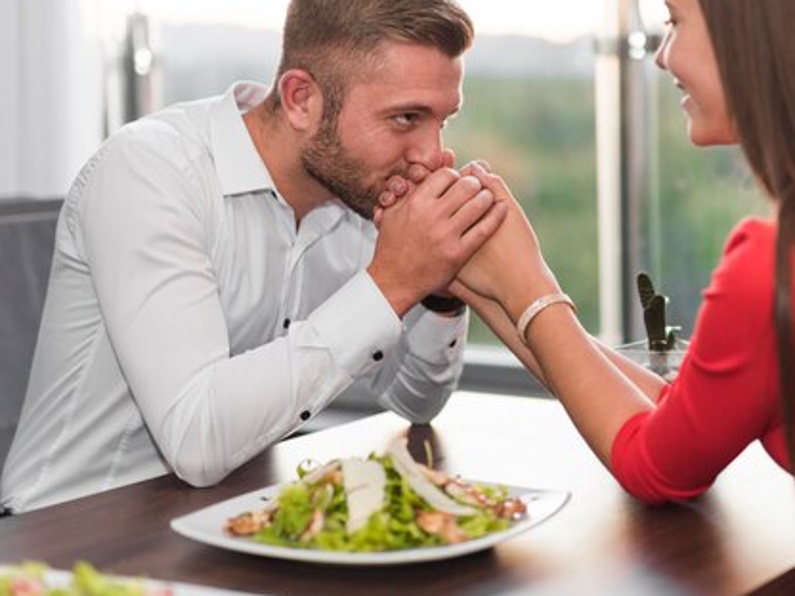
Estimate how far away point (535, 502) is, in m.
1.31
